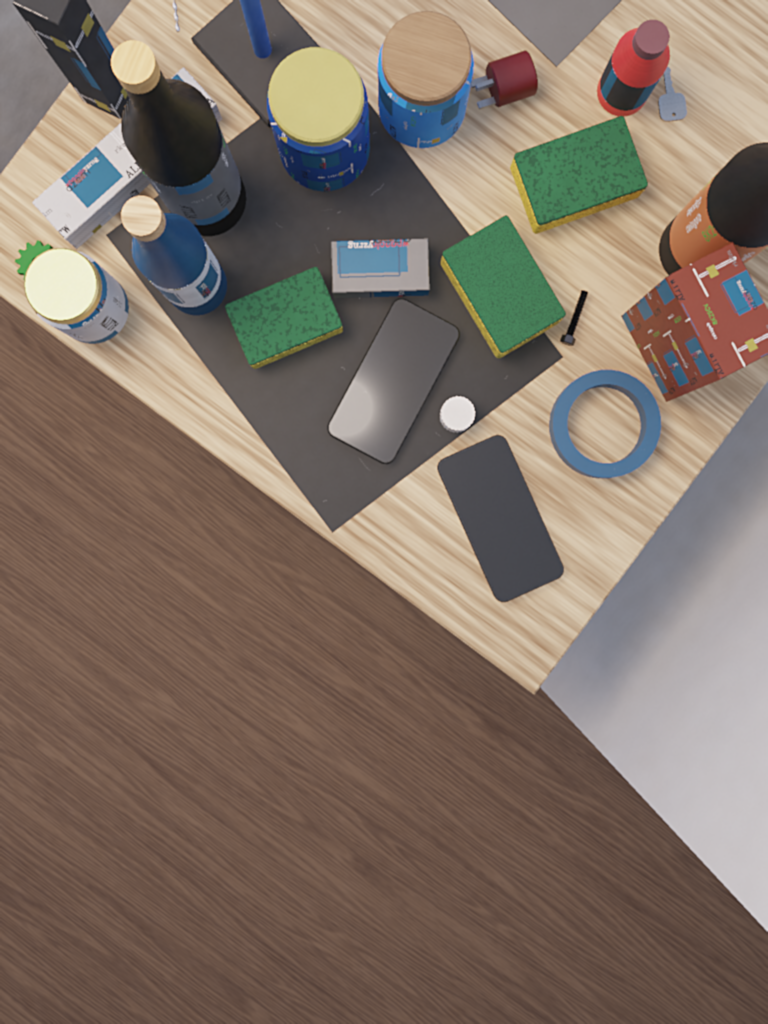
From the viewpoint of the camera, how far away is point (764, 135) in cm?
101.4

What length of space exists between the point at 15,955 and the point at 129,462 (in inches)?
31.19

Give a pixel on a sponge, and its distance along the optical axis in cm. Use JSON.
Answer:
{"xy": [284, 318], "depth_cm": 98.2}

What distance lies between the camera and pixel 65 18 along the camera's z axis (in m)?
0.83

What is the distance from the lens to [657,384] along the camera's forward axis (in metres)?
1.01

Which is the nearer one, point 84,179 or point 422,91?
point 422,91

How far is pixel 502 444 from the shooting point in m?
1.00

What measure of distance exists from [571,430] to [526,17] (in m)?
0.41

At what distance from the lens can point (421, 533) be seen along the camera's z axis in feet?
3.32

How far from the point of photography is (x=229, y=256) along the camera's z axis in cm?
101.3

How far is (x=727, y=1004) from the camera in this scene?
1613 millimetres

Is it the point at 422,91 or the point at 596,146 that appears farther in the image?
the point at 596,146

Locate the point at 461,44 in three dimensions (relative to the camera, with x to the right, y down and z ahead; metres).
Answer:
(0.068, -0.408, 0.900)

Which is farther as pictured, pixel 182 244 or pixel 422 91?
pixel 422 91

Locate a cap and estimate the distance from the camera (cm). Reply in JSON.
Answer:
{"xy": [457, 414], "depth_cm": 98.4}

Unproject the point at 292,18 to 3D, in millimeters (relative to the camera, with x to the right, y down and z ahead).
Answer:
(-89, -479, 1000)

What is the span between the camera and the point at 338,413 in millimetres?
1003

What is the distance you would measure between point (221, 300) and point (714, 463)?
78.6 centimetres

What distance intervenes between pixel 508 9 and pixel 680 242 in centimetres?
29.6
